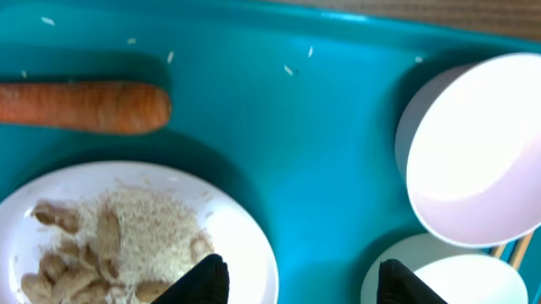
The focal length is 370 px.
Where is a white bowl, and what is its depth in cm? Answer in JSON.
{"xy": [495, 133], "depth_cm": 25.4}
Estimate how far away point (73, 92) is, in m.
0.185
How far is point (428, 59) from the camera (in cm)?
23.3
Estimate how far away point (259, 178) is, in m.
0.243
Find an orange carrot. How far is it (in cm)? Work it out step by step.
Location: (121, 108)
Edges: (56, 83), (56, 126)
Span in pixels = 126 − 83 = 43 px
Actual span ≈ 2.2 cm
Distance = focal length × actual span ÷ span in pixels = 370 × 2.2 ÷ 43 = 18.9 cm
